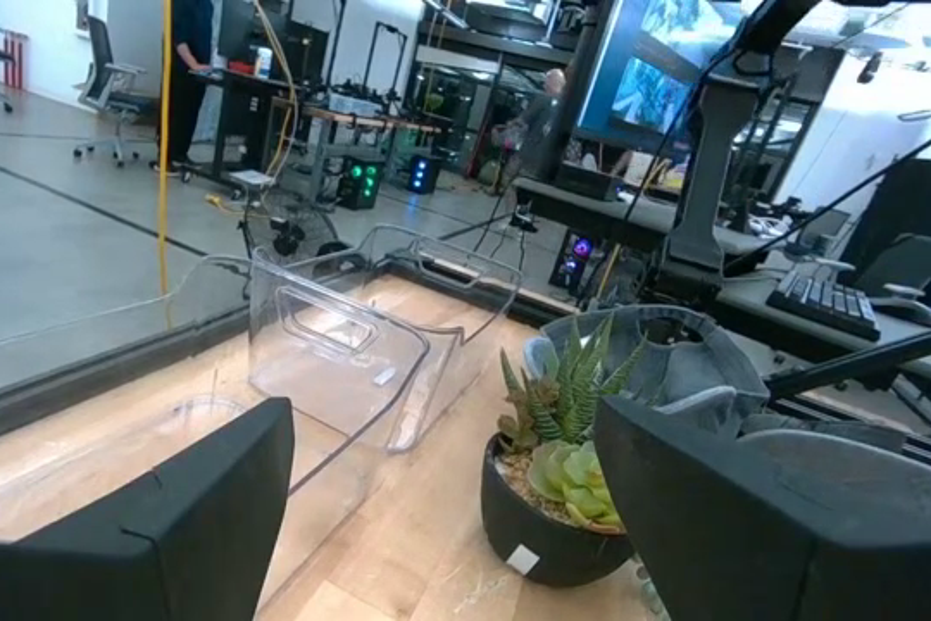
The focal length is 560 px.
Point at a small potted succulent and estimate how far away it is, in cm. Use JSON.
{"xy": [556, 532], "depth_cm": 29.0}
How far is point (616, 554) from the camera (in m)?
0.296
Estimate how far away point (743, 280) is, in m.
1.084
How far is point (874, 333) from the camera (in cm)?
87.3
